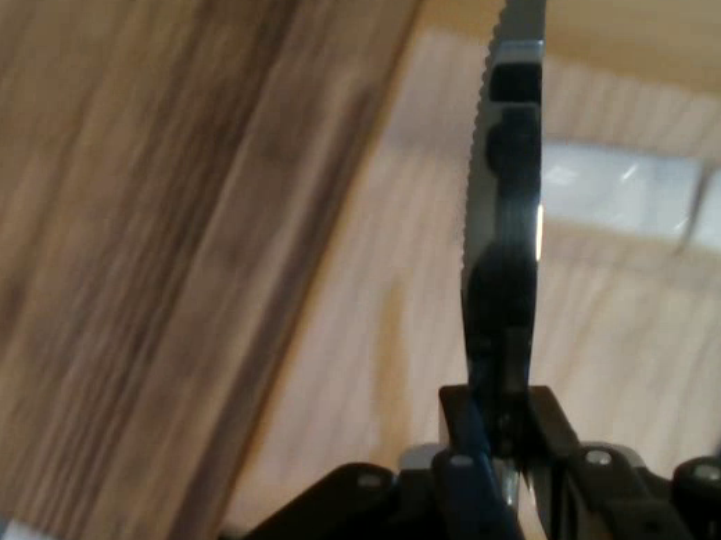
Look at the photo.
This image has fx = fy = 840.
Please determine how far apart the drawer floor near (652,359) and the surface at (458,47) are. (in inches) Around 8.3 in
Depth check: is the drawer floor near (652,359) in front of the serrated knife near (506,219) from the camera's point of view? No
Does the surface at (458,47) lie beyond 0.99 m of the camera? No
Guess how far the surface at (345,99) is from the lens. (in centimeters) Around 37.9 cm
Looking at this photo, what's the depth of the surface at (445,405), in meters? Around 0.172 m
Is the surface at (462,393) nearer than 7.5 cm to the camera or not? No
